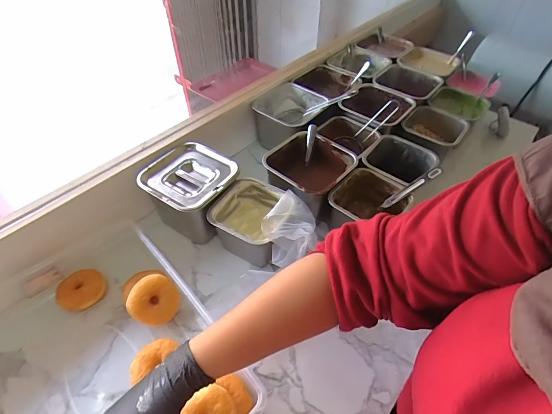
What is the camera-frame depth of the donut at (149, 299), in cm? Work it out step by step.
Edge pixels: (125, 300), (180, 300)
Physical size across the line of sight: about 8.2 cm
Size in the image = 180 - 125 = 55 px
Focal length: about 320 px
Distance from the camera = focal length * physical size / size in the image = 320 * 8.2 / 55 = 47.7 cm
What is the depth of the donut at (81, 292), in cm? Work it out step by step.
Edge pixels: (55, 290), (106, 290)
Physical size across the line of sight: about 8.0 cm
Size in the image = 106 - 55 = 51 px
Distance from the camera = focal length * physical size / size in the image = 320 * 8.0 / 51 = 50.2 cm
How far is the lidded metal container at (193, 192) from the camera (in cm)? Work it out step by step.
Edge pixels: (137, 184), (211, 225)
Physical size across the line of sight: about 15.6 cm
Size in the image = sqrt((211 - 137)^2 + (225 - 184)^2) = 85 px
Distance from the camera = focal length * physical size / size in the image = 320 * 15.6 / 85 = 58.7 cm
